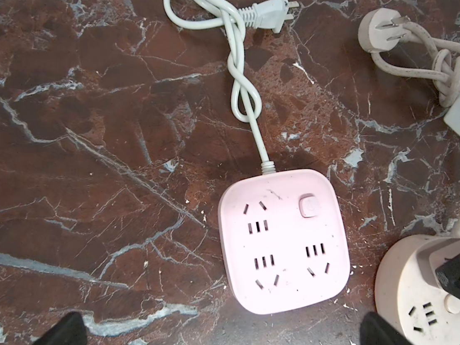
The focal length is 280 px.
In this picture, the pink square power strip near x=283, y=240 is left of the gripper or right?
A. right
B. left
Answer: A
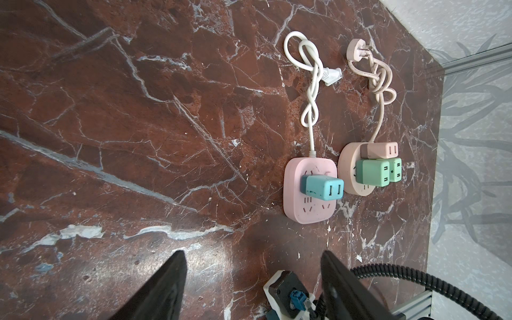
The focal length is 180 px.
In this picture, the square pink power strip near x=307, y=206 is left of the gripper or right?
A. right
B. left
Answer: A
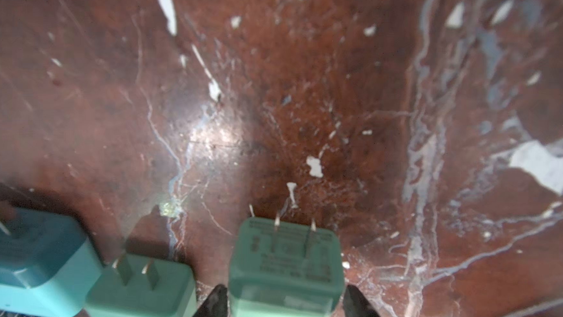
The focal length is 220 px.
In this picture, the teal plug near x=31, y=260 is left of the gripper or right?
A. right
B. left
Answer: B
